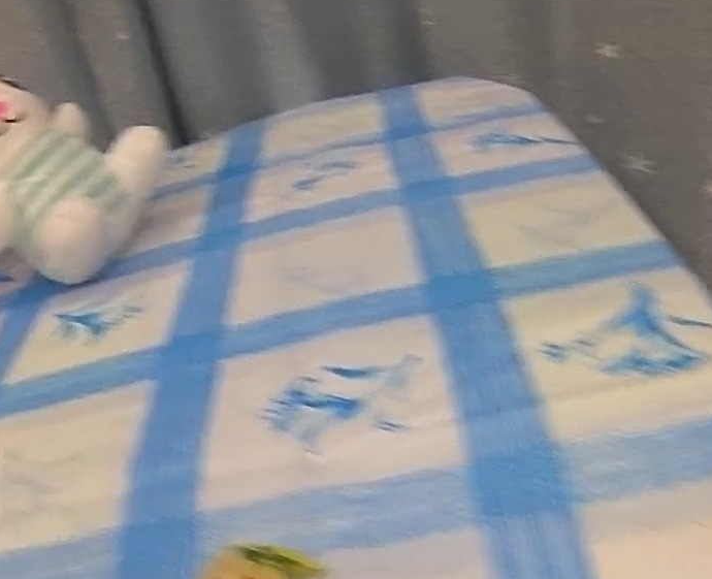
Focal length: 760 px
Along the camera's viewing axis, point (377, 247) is 375 millimeters out.
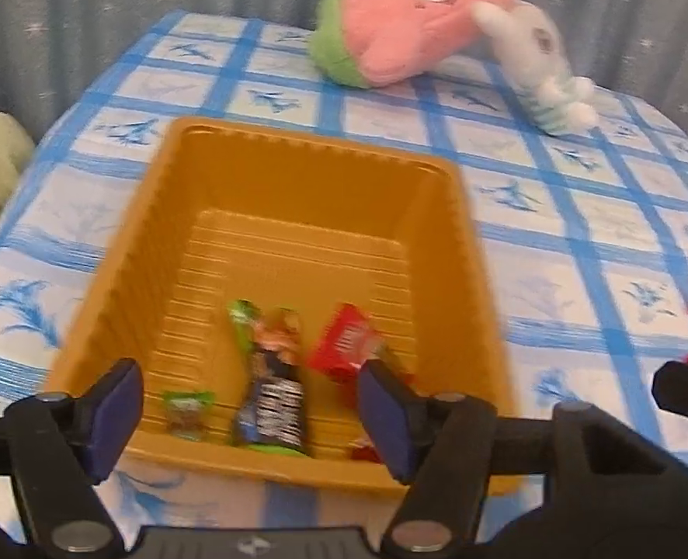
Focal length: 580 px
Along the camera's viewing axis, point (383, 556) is 63 millimeters out.
